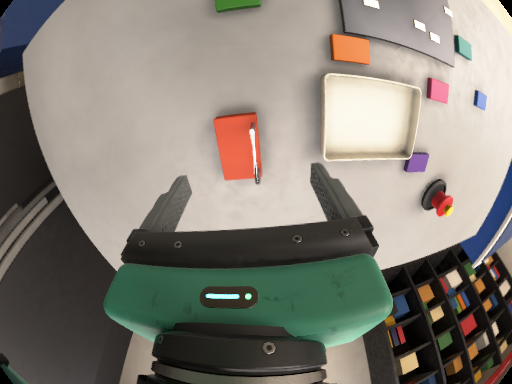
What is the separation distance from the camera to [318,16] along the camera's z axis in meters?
0.17

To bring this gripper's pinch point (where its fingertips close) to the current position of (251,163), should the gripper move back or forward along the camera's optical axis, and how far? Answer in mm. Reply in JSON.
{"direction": "forward", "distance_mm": 112}

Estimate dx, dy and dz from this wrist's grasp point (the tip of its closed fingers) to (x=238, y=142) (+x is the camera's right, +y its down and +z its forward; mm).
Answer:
(-18, -58, 94)

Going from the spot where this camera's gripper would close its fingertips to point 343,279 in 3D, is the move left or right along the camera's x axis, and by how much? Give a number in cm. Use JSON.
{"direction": "right", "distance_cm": 3.6}

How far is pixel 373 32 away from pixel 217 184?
35.9cm

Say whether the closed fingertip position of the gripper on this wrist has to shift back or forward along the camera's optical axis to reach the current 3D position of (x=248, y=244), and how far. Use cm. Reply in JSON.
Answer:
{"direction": "back", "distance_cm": 9.2}

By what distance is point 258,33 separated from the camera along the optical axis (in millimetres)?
188

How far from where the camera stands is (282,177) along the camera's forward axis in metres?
0.31

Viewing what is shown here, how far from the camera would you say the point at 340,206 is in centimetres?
10.4

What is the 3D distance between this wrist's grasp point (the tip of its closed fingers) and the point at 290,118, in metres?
0.14

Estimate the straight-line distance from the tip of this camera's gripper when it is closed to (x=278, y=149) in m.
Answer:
0.14

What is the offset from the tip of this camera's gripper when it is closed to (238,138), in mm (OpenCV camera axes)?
(-18, -63, 91)

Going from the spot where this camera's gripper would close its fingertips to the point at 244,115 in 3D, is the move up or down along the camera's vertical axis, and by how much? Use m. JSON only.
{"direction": "up", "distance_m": 0.091}

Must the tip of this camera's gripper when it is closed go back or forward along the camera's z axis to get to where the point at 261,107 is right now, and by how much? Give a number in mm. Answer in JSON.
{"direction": "forward", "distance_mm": 85}

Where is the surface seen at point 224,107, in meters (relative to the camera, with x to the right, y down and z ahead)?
(-0.046, -0.123, 0.250)

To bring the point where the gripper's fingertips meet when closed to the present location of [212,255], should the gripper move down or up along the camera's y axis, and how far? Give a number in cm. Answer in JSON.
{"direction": "down", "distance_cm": 3.7}

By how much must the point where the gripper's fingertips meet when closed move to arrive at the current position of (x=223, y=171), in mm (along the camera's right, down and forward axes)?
(-44, -20, 121)

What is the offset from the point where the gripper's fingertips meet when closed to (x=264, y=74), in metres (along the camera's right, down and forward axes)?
(0.018, -0.150, 0.058)

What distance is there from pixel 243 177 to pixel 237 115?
0.10m

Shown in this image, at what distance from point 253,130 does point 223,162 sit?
0.08m
